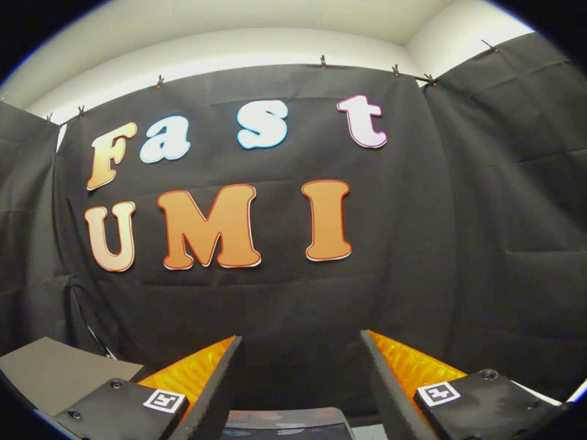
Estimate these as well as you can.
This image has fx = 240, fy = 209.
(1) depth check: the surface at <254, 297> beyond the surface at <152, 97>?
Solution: No.
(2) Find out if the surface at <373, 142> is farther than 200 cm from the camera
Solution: No.
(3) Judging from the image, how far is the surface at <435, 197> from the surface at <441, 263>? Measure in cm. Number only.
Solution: 31.2
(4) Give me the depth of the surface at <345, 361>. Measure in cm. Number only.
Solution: 78.1
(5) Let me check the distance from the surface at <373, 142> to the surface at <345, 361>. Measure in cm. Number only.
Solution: 100.9
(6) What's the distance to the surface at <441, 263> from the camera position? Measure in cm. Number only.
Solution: 82.8
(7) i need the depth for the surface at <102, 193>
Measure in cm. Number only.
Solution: 84.4
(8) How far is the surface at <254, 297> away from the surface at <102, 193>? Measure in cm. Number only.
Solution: 87.3
